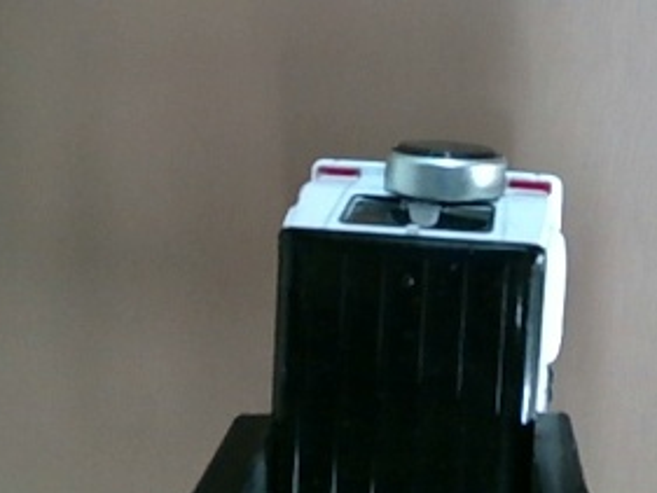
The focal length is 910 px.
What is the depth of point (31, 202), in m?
0.223
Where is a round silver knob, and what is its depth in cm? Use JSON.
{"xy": [426, 169], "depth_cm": 14.3}
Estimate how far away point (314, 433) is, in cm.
13.9
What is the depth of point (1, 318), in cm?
22.6
